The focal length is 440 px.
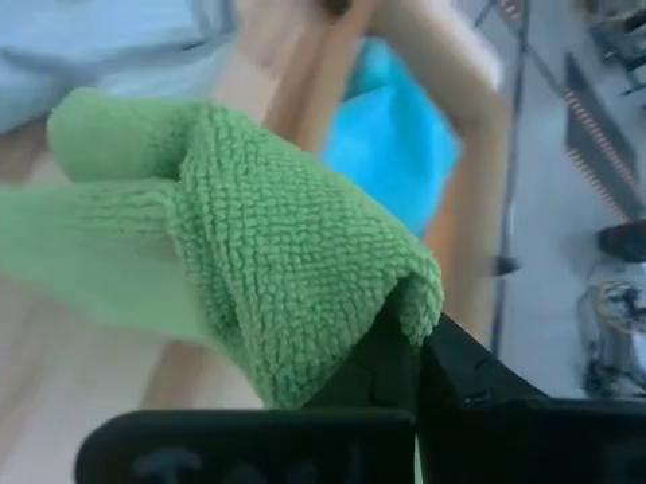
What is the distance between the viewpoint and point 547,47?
292.8 cm

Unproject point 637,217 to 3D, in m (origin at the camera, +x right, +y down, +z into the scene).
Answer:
(2.658, -0.211, 3.451)

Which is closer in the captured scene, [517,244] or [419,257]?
[419,257]

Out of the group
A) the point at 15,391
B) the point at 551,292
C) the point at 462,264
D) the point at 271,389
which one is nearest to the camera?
the point at 271,389

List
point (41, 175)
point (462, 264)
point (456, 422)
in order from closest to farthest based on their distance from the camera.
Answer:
1. point (456, 422)
2. point (41, 175)
3. point (462, 264)

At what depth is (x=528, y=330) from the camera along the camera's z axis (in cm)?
210.5

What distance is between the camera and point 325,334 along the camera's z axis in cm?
8.6

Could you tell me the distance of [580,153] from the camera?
9.669 feet

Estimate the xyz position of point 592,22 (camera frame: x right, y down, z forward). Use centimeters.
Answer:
(241.3, -196.9, 367.9)

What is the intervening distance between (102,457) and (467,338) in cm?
6.3

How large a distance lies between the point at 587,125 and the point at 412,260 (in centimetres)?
372.7

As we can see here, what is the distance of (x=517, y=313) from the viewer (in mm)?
2072

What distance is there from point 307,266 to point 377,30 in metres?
0.35

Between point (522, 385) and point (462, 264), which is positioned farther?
point (462, 264)

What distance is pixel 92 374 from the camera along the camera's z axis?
8.92 inches

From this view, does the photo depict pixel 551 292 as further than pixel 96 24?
Yes

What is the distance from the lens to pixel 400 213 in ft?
1.15

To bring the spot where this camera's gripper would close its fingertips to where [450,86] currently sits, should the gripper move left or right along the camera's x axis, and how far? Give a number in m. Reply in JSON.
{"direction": "right", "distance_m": 0.106}

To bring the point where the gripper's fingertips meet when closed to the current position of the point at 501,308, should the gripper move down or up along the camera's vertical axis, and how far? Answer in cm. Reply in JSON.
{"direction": "down", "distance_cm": 29.6}

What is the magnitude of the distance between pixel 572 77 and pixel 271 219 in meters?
3.80

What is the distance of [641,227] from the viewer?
9.102 feet

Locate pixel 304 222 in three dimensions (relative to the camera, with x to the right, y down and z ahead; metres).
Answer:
(-0.003, -0.004, 0.091)

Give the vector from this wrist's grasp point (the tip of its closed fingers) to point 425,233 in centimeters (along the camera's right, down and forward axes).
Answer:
(7.9, -2.7, 29.9)

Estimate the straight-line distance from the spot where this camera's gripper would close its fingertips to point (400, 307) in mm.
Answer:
21

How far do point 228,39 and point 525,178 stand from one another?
2.45 metres

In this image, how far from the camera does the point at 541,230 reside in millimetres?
2405

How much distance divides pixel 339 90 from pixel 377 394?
24.9 centimetres
